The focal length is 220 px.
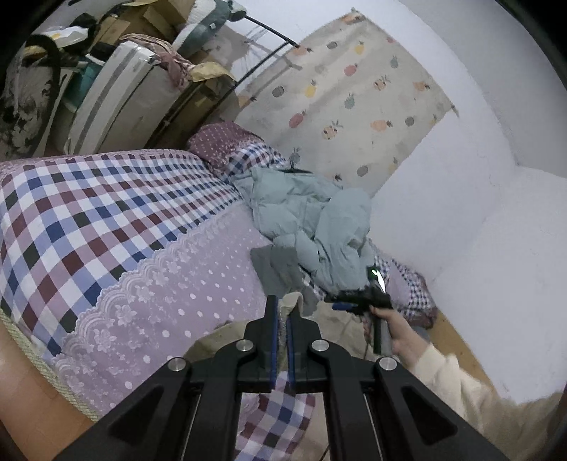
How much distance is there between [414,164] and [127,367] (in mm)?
1795

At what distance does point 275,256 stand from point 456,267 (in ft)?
6.119

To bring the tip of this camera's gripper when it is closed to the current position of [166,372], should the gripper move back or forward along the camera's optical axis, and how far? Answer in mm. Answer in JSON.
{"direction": "back", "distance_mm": 80}

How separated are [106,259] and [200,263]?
6.67 inches

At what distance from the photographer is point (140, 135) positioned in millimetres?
836

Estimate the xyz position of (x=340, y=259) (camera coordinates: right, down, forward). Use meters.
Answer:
(0.210, 0.046, 0.730)

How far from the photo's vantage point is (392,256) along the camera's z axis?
1.557 meters

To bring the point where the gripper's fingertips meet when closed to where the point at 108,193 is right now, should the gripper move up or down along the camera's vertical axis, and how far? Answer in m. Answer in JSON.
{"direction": "up", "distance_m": 0.123}

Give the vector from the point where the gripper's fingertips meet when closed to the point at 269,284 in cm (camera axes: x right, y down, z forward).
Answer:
(-2.1, 5.2, 35.1)

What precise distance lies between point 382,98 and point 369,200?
0.931m

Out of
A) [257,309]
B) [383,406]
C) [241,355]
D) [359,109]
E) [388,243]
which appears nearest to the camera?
[383,406]

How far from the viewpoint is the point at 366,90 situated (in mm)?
1156

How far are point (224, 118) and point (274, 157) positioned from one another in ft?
1.864

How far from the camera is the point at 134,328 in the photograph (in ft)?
0.621

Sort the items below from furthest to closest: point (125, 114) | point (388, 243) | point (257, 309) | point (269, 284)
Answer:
point (388, 243) > point (125, 114) > point (269, 284) > point (257, 309)

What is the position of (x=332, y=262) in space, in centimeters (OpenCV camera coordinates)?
(18.6, 5.7, 73.6)

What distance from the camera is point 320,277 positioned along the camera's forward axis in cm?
74.1

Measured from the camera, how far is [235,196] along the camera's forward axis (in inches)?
31.77

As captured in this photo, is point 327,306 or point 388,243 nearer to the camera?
point 327,306

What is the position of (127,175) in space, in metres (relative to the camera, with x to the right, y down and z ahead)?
(-0.310, -0.144, 0.350)

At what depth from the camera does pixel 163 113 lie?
2.834 feet

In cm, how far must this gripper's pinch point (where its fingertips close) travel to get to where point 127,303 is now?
18.7

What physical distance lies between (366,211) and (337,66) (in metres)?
1.148

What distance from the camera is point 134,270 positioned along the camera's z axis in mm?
233

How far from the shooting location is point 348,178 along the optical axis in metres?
1.394

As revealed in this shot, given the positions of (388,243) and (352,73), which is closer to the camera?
(352,73)

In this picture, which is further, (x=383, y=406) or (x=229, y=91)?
(x=229, y=91)
